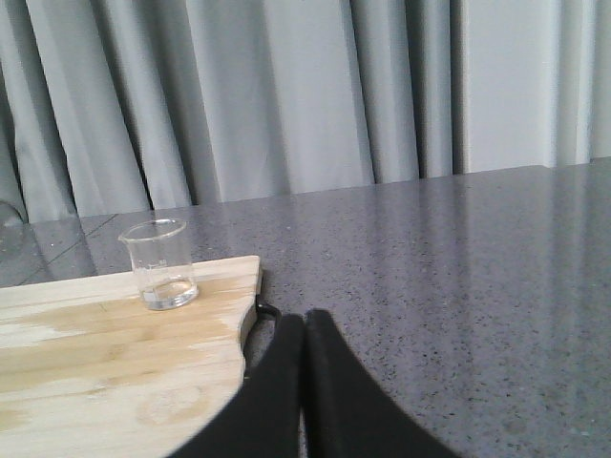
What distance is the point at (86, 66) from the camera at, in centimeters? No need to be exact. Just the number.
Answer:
69
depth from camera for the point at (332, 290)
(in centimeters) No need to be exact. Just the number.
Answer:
40
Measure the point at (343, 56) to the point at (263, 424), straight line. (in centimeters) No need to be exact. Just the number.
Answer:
67
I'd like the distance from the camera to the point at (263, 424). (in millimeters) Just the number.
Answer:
70
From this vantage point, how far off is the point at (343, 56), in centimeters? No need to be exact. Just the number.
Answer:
68
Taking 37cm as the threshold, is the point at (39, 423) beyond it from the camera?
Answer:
no
